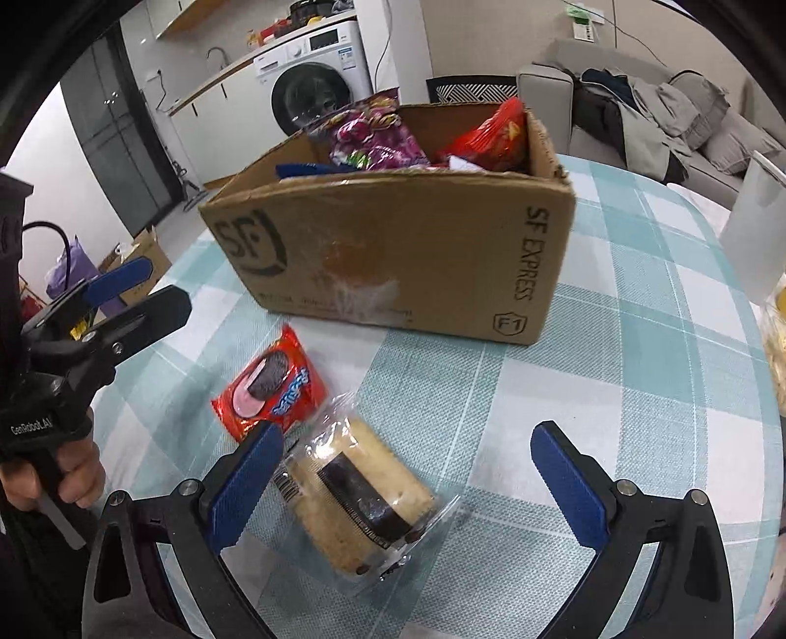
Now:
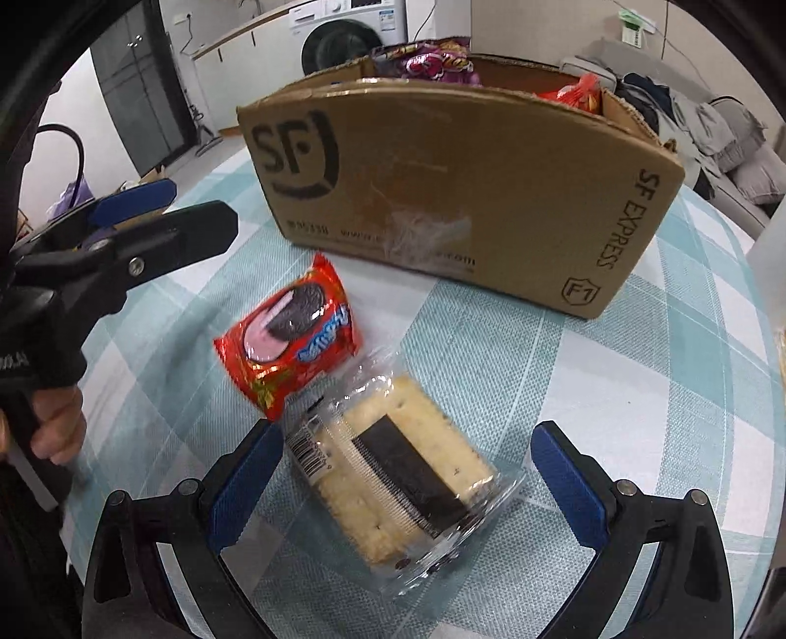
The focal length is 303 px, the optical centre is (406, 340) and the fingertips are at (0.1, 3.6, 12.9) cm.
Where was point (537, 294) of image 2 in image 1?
[473, 331]
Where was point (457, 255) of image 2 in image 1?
[396, 310]
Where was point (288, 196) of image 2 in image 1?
[255, 274]
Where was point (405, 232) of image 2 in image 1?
[350, 296]
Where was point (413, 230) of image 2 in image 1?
[355, 294]
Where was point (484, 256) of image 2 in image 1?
[417, 308]
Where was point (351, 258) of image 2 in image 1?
[316, 319]
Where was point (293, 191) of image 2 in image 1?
[257, 270]
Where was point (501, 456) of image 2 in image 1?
[447, 478]
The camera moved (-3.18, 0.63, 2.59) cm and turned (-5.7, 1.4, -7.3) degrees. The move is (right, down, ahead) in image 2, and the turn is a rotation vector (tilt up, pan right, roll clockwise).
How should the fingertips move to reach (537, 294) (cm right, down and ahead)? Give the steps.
Match in image 1: (473, 331)
Lens distortion: too large to triangulate
Depth by eye: about 14.4 cm
Right of the camera: about 6.7 cm
Down from the camera: about -2.4 cm
Offset = (right, down, depth) - fingertips = (6.7, -2.4, 14.4) - (0.1, 3.6, 12.9) = (6.6, -6.0, 1.5) cm
Between the fingers? no
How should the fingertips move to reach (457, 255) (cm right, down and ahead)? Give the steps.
Match in image 1: (396, 310)
Lens distortion: small
Without the rotation = (396, 310) rotated by (5.7, -1.4, 7.3) degrees = (394, 278)
Disparity in x = 394 - 457 = -63 px
Pixels from centre = 394 - 406 = -12 px
Depth = (focal length * move right - pixels from centre * move ahead) / disparity = (303 * (-3.18) - (-12) * 2.59) / (-63) = (-963.54 - (-31.08)) / (-63) = -932.46 / (-63) = 14.8 cm
Right of the camera: about 2.6 cm
Down from the camera: about -4.3 cm
Offset = (right, down, depth) - fingertips = (2.6, -4.3, 14.8) - (0.1, 3.6, 12.9) = (2.5, -7.9, 1.9) cm
Between the fingers? no
